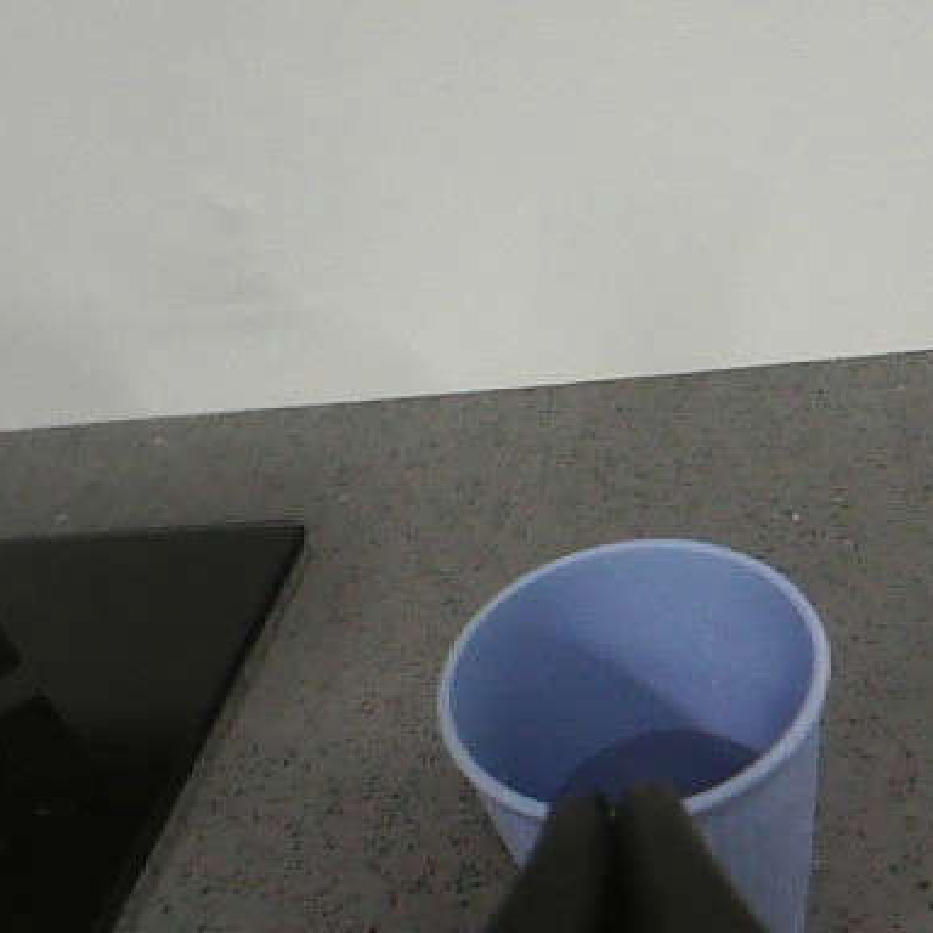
From the fingertips, the distance to the light blue ribbed cup comes to 17.7 cm.
